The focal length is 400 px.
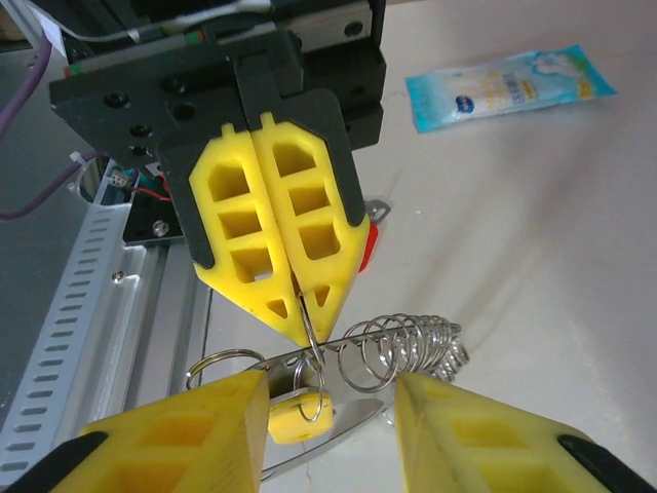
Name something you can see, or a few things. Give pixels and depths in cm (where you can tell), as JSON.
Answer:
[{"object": "keyring", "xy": [406, 342]}, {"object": "yellow-headed key", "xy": [299, 419], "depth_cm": 11.1}]

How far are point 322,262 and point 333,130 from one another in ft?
0.12

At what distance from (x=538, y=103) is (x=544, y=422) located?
0.37 meters

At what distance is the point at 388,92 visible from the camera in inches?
16.64

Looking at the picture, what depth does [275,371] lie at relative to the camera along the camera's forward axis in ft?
0.36

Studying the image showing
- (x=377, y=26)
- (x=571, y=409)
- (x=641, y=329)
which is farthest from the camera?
(x=641, y=329)

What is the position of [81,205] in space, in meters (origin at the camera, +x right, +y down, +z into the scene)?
(-0.231, -0.038, 0.378)

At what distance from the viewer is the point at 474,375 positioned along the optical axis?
245 millimetres

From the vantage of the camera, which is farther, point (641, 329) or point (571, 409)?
point (641, 329)

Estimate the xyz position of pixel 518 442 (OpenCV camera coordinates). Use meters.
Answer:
(0.031, 0.031, 0.064)

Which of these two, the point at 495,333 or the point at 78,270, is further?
the point at 78,270

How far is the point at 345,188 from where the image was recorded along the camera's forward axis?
11.2 cm

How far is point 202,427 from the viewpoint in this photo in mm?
72

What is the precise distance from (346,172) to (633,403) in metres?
0.23

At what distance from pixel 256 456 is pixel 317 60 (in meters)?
0.12

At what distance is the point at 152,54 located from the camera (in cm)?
11.0

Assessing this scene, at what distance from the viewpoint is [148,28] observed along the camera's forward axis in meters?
0.11

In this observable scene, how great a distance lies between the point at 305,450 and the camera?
0.23 metres
